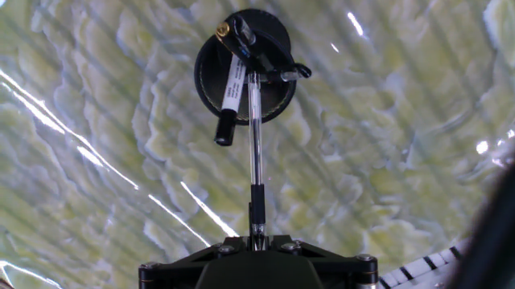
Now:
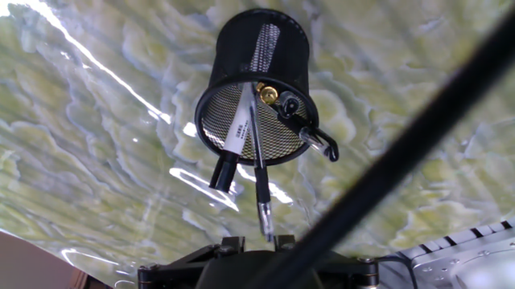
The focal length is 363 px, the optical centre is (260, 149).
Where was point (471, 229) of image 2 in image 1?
[425, 259]
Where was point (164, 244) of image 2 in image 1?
[120, 268]
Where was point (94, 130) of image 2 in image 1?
[75, 117]
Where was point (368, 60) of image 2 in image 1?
[318, 61]
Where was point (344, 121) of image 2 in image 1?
[300, 122]
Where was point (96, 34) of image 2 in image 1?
[96, 20]
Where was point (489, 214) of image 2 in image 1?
[438, 238]
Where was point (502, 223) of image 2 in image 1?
[451, 250]
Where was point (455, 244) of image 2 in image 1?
[411, 278]
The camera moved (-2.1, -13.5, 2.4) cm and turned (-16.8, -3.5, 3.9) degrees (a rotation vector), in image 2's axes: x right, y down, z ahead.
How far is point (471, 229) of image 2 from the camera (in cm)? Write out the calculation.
In image 1: (425, 259)
Lens distortion: small
With the camera's turn undone = (425, 259) rotated by (16.8, 3.5, -3.9) degrees = (449, 139)
Parallax in y = 139 - 229 = -90 px
Pixels from centre = 139 - 149 = -10 px
Depth = (focal length * move down - pixels from centre * move ahead) / parallax = (363 * (-13.5) - (-10) * 2.4) / (-90) = (-4900.5 - (-24)) / (-90) = -4876.5 / (-90) = 54.2 cm
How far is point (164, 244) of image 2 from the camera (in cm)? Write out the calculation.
In image 1: (120, 268)
Lens distortion: small
With the camera's turn undone = (120, 268) rotated by (16.8, 3.5, -3.9) degrees = (156, 164)
Parallax in y = 164 - 244 = -80 px
Pixels from centre = 164 - 149 = 15 px
Depth = (focal length * move down - pixels from centre * move ahead) / parallax = (363 * (-13.5) - 15 * 2.4) / (-80) = (-4900.5 - 36) / (-80) = -4936.5 / (-80) = 61.7 cm
